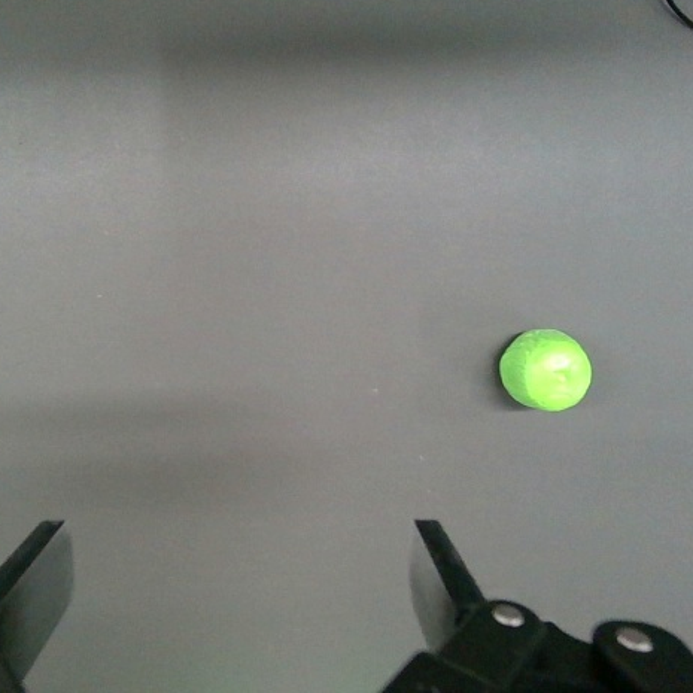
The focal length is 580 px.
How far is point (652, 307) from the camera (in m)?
0.56
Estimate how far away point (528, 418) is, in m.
0.58
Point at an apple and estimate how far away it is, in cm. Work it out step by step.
Location: (544, 370)
Endpoints: (545, 330), (545, 410)
Size in the image = 410 − 330 = 80 px
Real size ≈ 7.3 cm
Depth = focal length × real size ÷ size in the image = 580 × 7.3 ÷ 80 = 52.9 cm
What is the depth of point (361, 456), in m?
0.59
